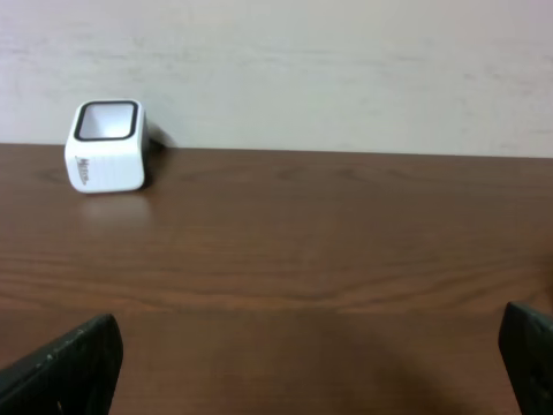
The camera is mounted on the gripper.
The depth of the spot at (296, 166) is 556 millimetres.
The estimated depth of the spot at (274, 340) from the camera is 294 millimetres.
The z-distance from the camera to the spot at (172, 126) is 608 millimetres.
